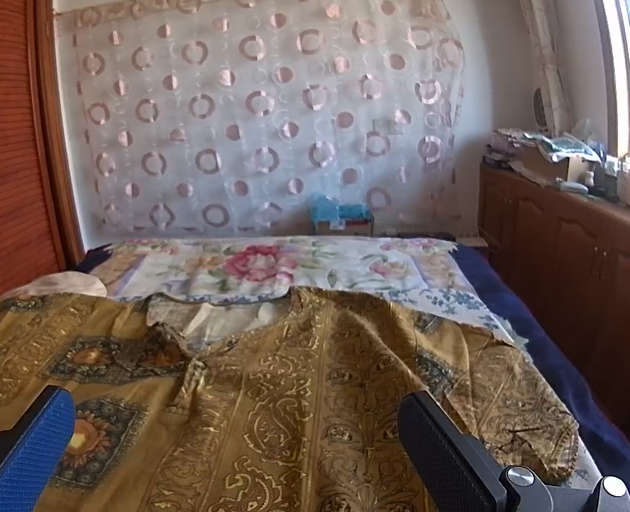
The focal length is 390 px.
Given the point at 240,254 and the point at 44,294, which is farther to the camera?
the point at 240,254

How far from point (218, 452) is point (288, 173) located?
1981mm

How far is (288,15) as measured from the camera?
5.993 ft

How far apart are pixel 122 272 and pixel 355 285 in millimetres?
760

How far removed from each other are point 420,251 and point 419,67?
3.735 feet

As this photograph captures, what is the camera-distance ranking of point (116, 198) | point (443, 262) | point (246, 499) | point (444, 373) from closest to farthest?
point (246, 499) < point (444, 373) < point (443, 262) < point (116, 198)

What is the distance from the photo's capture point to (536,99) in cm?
194.9

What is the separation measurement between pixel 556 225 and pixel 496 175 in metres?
0.59

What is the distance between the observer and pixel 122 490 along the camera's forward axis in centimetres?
20.7

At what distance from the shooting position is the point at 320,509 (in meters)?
0.21

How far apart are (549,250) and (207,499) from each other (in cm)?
172.2

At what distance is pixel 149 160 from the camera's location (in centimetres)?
206.0

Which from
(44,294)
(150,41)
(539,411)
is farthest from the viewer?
(150,41)

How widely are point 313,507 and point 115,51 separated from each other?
7.764ft

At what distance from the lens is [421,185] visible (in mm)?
2153

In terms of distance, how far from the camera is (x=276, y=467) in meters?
0.24

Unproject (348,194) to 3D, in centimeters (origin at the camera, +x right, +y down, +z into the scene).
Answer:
(19.2, -34.5, 218.2)

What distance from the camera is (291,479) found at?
0.768 feet

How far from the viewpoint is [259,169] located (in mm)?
2121

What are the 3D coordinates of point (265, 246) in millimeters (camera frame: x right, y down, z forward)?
(-187, -38, 1483)

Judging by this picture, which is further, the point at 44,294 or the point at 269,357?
the point at 44,294

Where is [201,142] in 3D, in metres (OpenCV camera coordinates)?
(-0.613, -0.638, 2.047)

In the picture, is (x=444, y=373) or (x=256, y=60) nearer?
(x=444, y=373)
